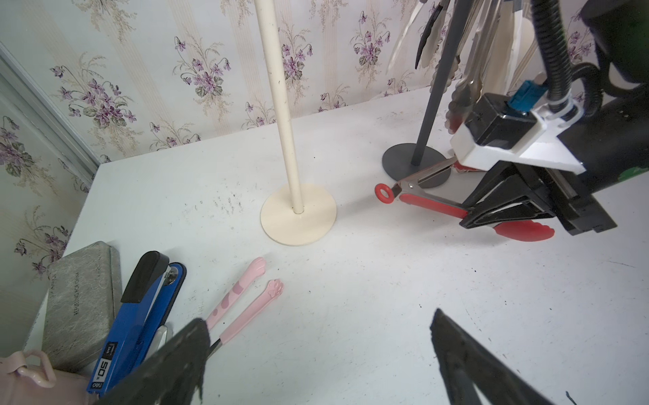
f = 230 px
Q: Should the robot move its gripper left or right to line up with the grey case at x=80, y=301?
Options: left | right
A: left
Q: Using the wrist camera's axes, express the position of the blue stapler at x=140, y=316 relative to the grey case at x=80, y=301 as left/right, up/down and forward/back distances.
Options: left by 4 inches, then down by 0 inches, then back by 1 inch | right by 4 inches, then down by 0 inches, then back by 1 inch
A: right by 4 inches, then down by 0 inches, then back by 1 inch
